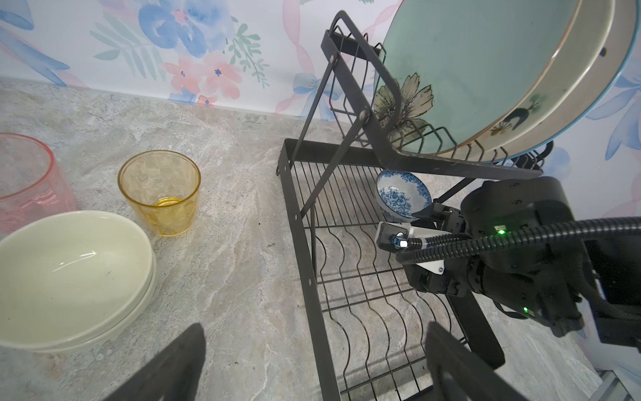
camera-to-stacked cream bowls at [69, 274] distance:
23cm
camera-to-spot at [185, 228] distance:
32cm
camera-to-spot at [369, 269] distance:
40cm
camera-to-spot at [129, 104] distance:
42cm
camera-to-spot at [508, 224] distance:
18cm
camera-to-spot at [224, 102] distance:
53cm
